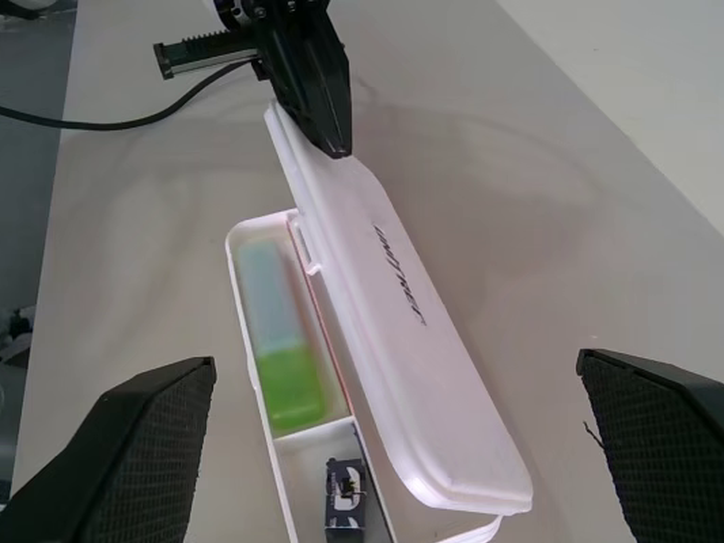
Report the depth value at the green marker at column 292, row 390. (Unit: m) Depth: 0.236 meters.
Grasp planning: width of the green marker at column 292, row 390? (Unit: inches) roughly 1.0 inches
